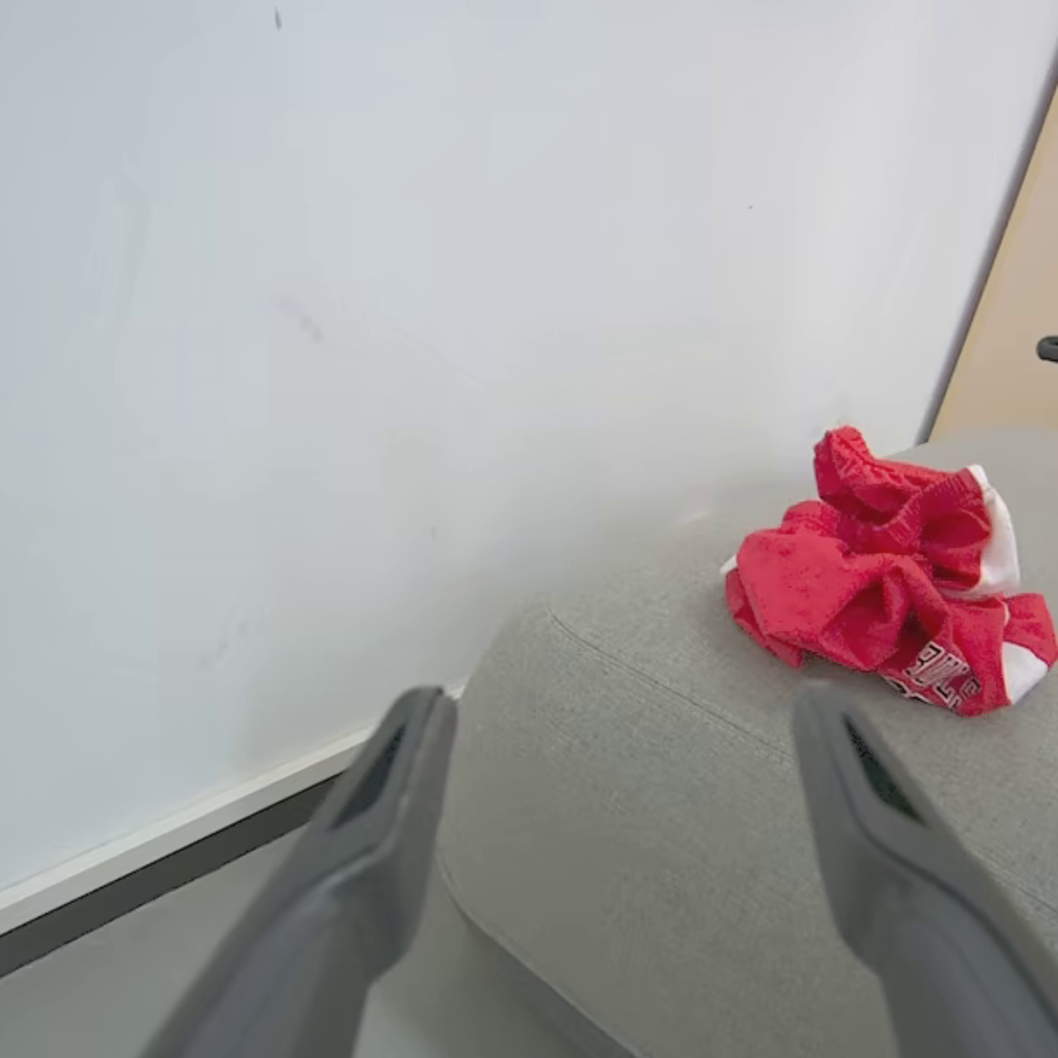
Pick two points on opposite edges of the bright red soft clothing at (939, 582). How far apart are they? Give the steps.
Physical size ~ 15.8 cm
Endpoints: (766, 529), (1050, 616)
Size in the image = sqrt((1050 - 766)**2 + (616 - 529)**2) = 297 px
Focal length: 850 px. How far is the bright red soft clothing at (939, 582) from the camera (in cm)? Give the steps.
Depth = focal length * physical size / size in the image = 850 * 15.8 / 297 = 45.2 cm
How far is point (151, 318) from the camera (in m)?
0.472
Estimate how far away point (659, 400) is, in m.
0.894
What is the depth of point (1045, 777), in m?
0.400
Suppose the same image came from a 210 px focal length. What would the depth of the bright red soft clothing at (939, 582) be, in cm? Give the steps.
Depth = focal length * physical size / size in the image = 210 * 15.8 / 297 = 11.2 cm
